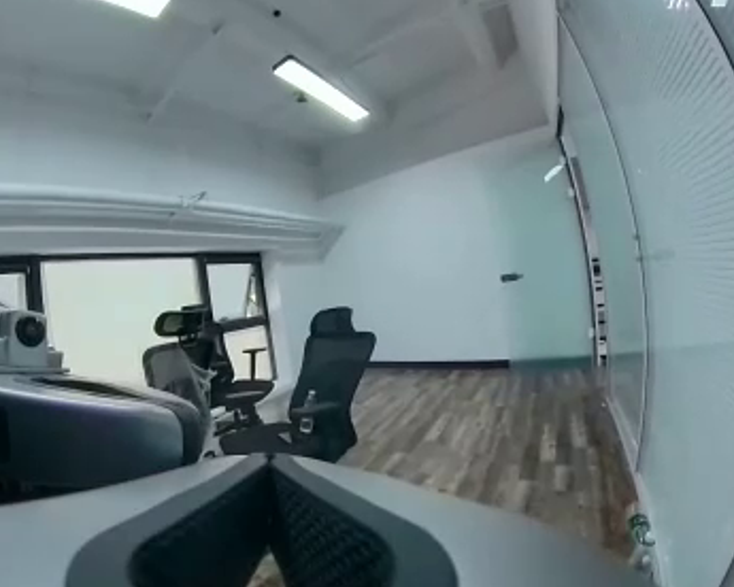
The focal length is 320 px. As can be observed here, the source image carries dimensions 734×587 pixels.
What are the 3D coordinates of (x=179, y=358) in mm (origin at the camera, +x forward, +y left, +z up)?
(1716, 1129, -406)

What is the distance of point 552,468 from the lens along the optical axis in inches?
68.29

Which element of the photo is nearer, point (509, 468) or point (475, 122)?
point (509, 468)

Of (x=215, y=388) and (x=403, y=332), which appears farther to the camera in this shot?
(x=403, y=332)

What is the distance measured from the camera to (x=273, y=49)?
2675 millimetres

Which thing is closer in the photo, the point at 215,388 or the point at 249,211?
the point at 215,388

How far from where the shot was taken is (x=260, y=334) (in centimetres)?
431.0

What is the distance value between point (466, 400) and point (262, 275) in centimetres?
316.5

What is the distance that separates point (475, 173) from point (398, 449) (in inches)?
127.90

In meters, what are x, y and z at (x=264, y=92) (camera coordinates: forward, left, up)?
(3.318, 1.097, 2.404)

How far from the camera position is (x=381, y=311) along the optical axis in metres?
4.566

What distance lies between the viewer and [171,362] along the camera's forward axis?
165.7 cm

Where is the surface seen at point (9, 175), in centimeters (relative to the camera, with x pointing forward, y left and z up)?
(154.1, 287.0, 104.9)

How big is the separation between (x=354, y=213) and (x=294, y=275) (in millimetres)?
1270

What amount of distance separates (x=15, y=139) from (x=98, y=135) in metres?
0.805

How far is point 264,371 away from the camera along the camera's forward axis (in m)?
4.275

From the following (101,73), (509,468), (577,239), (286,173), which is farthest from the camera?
(286,173)

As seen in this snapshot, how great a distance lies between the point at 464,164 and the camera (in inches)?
155.71

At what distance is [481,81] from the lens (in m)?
3.756

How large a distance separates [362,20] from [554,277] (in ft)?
10.808

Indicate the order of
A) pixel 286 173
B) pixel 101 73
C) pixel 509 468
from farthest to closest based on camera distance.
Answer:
pixel 286 173 > pixel 101 73 > pixel 509 468

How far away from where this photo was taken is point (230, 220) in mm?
3190

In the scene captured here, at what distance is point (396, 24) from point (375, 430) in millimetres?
3842
